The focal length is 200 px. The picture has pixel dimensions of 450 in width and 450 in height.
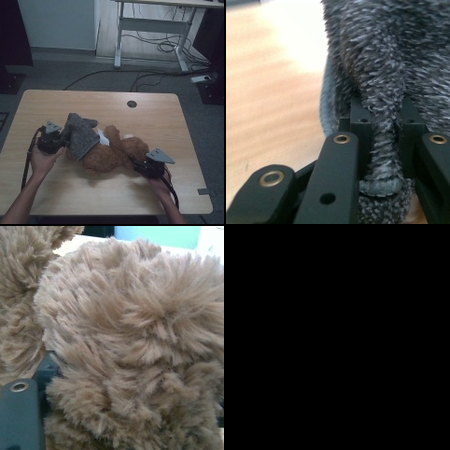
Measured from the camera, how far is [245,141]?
221mm

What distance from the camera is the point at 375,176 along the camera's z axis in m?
0.09

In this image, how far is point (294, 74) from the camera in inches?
10.72

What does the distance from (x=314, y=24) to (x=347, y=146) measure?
0.30 meters

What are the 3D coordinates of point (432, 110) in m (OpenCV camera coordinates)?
(0.063, -0.001, 0.128)

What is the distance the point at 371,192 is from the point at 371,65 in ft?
0.19

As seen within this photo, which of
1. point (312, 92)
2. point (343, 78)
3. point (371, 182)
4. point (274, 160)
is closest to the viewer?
point (371, 182)

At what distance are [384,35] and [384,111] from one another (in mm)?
38

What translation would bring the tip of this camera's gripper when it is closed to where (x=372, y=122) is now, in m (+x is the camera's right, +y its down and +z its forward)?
(-0.005, 0.009, -0.020)

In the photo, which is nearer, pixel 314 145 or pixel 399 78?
pixel 399 78

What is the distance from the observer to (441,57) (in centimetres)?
12.3

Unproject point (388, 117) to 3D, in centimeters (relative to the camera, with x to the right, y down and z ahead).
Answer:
(2.4, 0.2, 9.2)

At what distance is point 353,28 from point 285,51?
222mm

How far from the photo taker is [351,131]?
8.7 centimetres

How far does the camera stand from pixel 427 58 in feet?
0.41

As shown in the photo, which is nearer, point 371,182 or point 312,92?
point 371,182

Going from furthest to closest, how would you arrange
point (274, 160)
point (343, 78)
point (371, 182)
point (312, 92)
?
1. point (312, 92)
2. point (274, 160)
3. point (343, 78)
4. point (371, 182)

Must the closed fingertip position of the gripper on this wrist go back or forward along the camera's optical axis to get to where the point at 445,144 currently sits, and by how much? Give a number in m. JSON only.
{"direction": "back", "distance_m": 0.036}

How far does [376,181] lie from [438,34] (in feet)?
0.30

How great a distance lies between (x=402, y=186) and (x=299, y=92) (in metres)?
0.19

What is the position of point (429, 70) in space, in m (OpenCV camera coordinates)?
(0.060, -0.027, 0.125)

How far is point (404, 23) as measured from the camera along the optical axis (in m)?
0.11

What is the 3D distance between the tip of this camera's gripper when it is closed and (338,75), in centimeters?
3.0

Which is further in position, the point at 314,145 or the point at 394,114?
the point at 314,145

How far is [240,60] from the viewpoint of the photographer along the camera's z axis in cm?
29.3

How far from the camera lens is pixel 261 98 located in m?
0.25

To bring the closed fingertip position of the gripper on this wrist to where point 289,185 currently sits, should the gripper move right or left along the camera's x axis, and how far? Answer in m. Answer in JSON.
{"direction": "left", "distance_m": 0.033}
